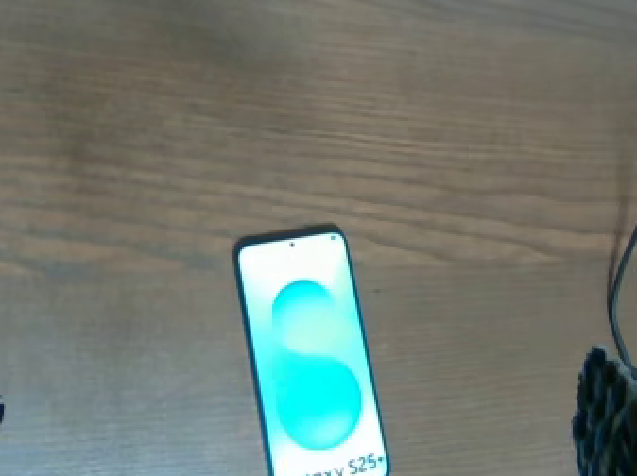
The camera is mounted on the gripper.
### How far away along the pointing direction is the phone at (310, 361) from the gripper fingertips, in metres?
0.217

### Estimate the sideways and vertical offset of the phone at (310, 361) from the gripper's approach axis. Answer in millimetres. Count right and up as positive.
(+12, -196)

